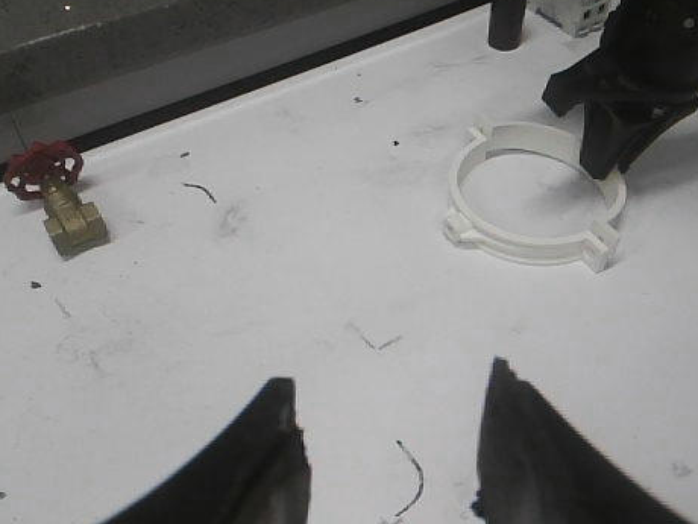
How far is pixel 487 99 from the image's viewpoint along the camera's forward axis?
607 mm

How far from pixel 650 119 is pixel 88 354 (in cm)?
37.3

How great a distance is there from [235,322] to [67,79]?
220 millimetres

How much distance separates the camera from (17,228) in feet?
1.72

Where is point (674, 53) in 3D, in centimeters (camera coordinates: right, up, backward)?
(19.0, 12.2, -42.5)

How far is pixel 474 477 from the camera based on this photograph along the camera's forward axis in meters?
0.38

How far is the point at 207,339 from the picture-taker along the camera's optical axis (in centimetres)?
45.3

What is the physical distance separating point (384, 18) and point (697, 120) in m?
0.28

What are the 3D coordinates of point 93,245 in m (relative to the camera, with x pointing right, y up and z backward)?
(-0.169, 0.011, -0.510)

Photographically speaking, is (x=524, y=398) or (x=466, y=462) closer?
(x=524, y=398)

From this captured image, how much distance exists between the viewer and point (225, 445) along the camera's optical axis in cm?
9.7

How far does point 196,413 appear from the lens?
0.42 m

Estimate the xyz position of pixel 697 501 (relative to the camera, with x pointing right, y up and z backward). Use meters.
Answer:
(0.176, -0.121, -0.368)

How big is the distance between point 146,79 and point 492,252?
29.2 centimetres

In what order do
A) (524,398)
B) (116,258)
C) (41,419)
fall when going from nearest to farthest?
(524,398) < (41,419) < (116,258)

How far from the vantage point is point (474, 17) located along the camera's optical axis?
0.69 meters

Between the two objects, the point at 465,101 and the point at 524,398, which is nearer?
the point at 524,398

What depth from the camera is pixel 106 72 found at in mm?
547

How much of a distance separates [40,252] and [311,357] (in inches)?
7.96

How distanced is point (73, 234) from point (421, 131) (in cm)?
26.3

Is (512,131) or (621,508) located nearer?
(621,508)

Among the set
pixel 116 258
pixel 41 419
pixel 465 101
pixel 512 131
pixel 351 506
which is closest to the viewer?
pixel 351 506

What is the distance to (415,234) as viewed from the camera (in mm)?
505
